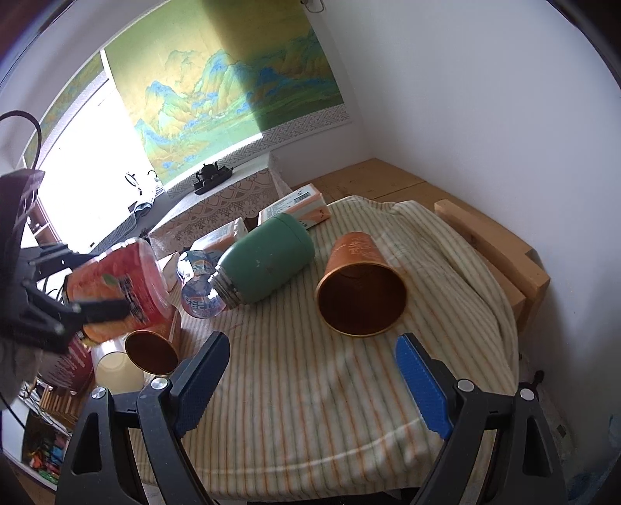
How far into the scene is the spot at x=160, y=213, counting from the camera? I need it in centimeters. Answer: About 161.2 centimeters.
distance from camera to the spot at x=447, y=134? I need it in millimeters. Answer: About 741 millimeters.
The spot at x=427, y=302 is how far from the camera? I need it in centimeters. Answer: About 20.0 centimeters.
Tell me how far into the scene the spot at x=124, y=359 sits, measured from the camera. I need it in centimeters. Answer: About 22.2 centimeters.
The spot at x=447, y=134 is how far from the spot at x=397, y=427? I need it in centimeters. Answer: About 101.7 centimeters.
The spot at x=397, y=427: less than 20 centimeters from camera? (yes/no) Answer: Yes.
